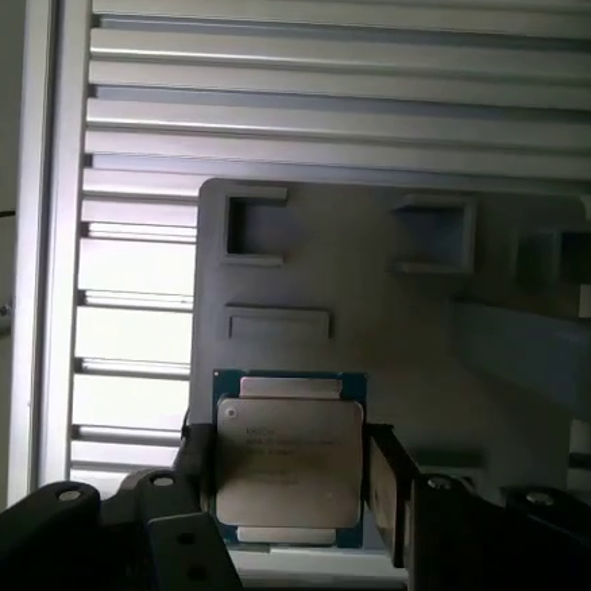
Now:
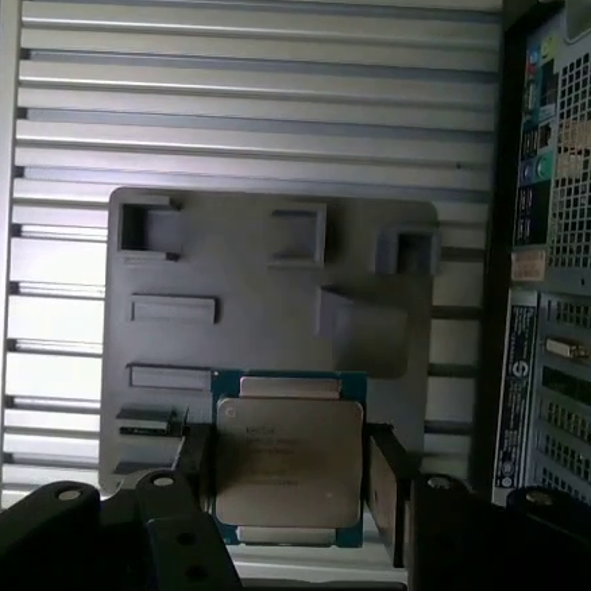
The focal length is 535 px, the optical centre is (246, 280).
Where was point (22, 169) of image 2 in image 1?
[90, 157]
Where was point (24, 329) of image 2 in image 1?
[94, 347]
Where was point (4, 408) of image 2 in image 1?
[70, 439]
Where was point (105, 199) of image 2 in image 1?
[194, 192]
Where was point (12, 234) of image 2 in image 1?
[81, 234]
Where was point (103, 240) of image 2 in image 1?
[191, 242]
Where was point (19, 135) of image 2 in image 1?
[90, 117]
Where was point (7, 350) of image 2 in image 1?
[74, 371]
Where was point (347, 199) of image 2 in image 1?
[480, 193]
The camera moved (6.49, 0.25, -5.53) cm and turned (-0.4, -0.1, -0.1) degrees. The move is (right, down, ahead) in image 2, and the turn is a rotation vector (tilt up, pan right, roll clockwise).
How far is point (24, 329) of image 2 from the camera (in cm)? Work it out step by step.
Match in image 1: (94, 347)
Lens distortion: small
Corrected for the turn = (94, 347) rotated by (0.4, 0.1, 0.1) degrees = (95, 343)
Disparity in x = 95 − 24 = 71 px
Pixels from centre = 95 − 246 = -151 px
Depth = (focal length × move right − pixels from centre × move ahead) ÷ disparity = (535 × 6.49 − (-151) × (-5.53)) ÷ 71 = (3472.15 − 835.03) ÷ 71 = 2637.12 ÷ 71 = 37.1 cm
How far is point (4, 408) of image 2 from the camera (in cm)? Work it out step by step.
Match in image 1: (70, 439)
Lens distortion: small
Corrected for the turn = (70, 439) rotated by (0.4, 0.1, 0.1) degrees = (71, 435)
Disparity in x = 71 − 4 = 67 px
Pixels from centre = 71 − 246 = -175 px
Depth = (focal length × move right − pixels from centre × move ahead) ÷ disparity = (535 × 6.49 − (-175) × (-5.53)) ÷ 67 = (3472.15 − 967.75) ÷ 67 = 2504.4 ÷ 67 = 37.4 cm
